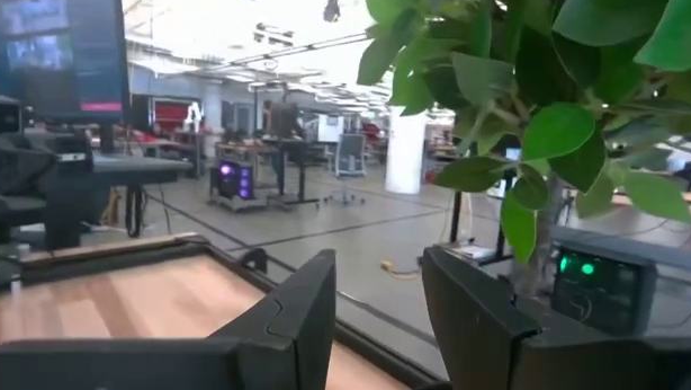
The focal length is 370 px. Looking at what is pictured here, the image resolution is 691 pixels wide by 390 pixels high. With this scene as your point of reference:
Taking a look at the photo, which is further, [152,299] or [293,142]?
[293,142]

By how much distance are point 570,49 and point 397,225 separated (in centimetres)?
457.5

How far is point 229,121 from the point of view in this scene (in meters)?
4.797

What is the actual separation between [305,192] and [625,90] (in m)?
4.982

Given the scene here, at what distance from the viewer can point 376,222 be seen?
14.745 feet

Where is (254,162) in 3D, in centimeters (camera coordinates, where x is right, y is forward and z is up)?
(-120.7, 487.8, 42.8)

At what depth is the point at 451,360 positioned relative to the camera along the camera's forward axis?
0.085 meters

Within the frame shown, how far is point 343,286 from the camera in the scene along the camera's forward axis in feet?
9.219

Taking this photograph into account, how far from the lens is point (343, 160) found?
204.92 inches

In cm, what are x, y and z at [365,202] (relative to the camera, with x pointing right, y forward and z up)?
(28.1, 526.0, -10.4)

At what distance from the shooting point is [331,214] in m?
4.740

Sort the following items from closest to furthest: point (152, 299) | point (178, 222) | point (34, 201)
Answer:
1. point (152, 299)
2. point (34, 201)
3. point (178, 222)

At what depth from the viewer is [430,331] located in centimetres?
223.4

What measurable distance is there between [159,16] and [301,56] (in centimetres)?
177.9

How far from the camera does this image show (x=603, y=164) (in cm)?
13.3

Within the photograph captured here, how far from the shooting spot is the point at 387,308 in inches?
98.84

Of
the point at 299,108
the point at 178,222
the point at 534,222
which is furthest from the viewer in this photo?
the point at 299,108

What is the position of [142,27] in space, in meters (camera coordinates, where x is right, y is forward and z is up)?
(-2.473, 4.420, 2.035)

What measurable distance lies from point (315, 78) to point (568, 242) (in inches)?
147.41

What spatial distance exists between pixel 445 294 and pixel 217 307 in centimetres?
54.5

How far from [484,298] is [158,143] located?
5.122 metres

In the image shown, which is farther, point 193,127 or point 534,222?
point 193,127

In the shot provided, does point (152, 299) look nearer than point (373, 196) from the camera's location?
Yes
